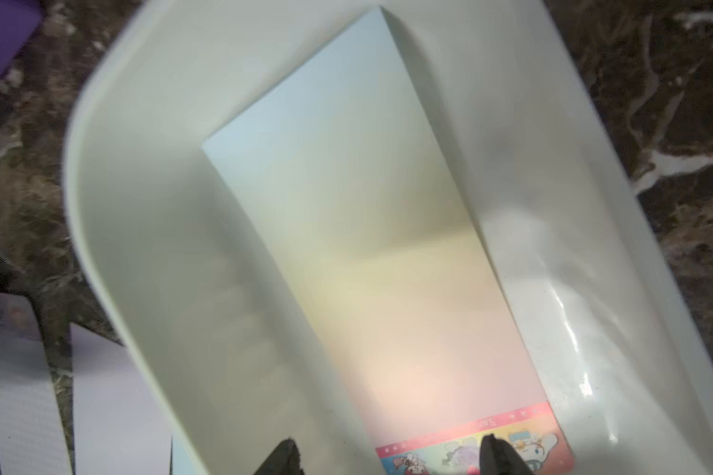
the white storage box at (103, 235) offset from gripper (L/R): Left 11cm.
fingers to the white storage box at (103, 235) forward along the gripper's pointing direction: 5cm.
